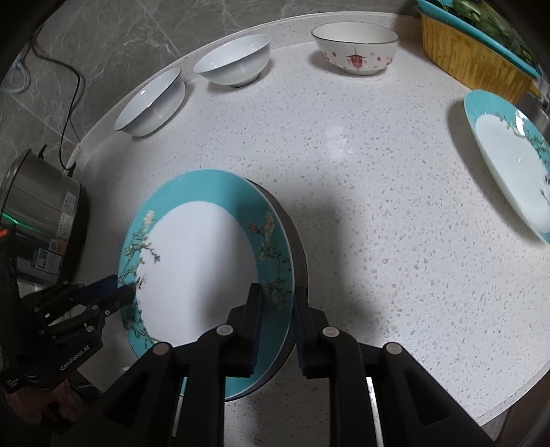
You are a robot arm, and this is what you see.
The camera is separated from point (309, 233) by 0.16 m.
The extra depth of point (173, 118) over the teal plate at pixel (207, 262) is 0.11 m.
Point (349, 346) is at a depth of 0.07 m.
